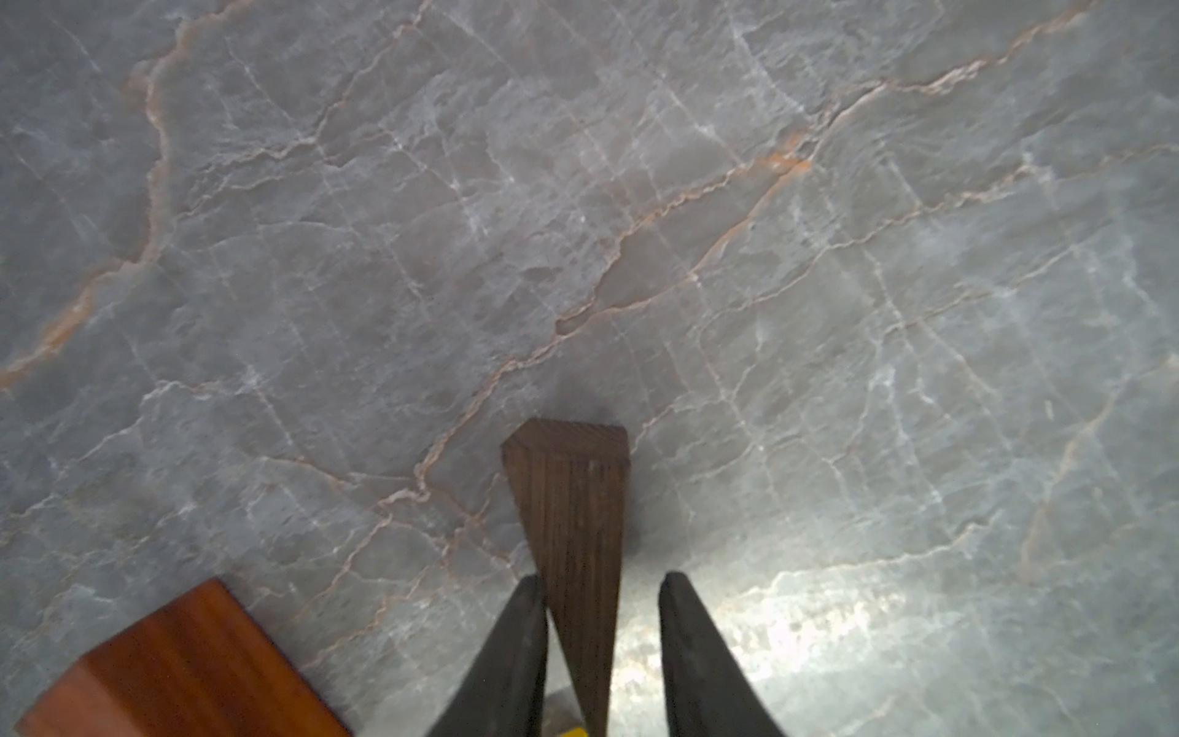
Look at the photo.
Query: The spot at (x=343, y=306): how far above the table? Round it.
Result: It's 0 cm up.
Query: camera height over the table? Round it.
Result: The camera is at 11 cm.
